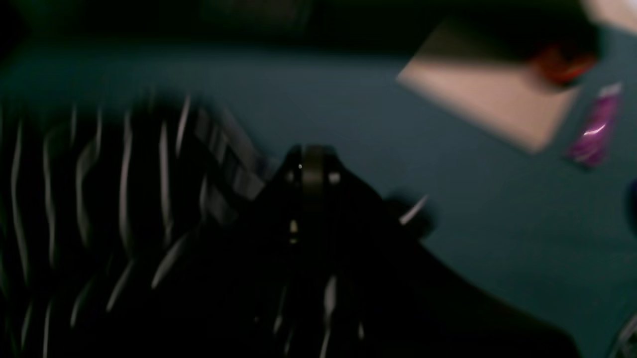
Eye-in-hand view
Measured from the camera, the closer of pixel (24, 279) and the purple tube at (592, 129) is pixel (24, 279).
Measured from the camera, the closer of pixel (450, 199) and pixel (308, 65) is pixel (450, 199).
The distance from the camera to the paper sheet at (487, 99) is 26 centimeters.
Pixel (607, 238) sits 22 centimeters from the camera.
